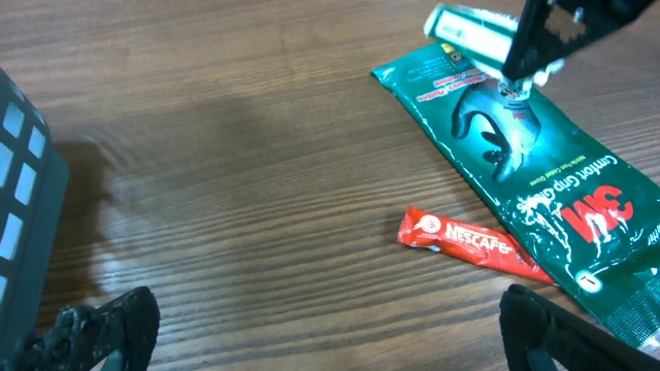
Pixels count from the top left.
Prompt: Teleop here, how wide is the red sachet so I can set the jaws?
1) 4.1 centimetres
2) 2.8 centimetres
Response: 2

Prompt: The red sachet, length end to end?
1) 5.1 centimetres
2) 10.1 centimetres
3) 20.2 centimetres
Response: 2

